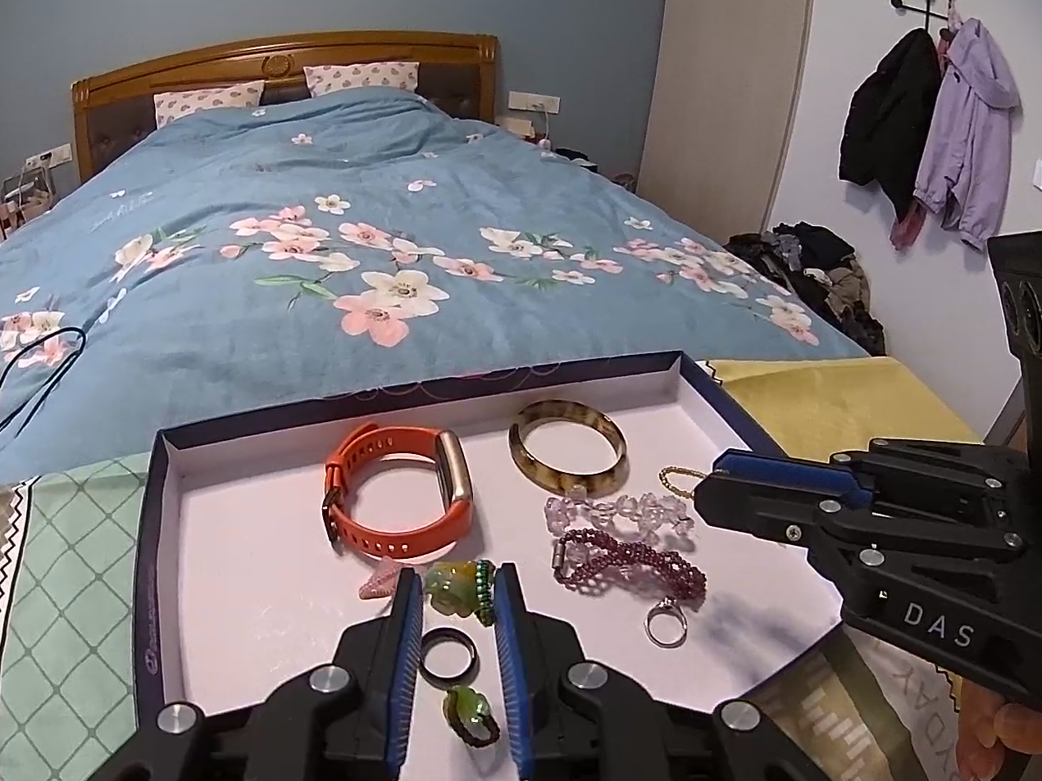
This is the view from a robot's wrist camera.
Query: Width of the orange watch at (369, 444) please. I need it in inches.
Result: Around 2.4 in across.
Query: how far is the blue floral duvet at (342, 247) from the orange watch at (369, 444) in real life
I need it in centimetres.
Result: Best guess: 43.3 cm.
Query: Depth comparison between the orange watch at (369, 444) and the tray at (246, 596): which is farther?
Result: It would be the orange watch.
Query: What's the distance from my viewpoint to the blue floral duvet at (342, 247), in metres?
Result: Its depth is about 0.576 m.
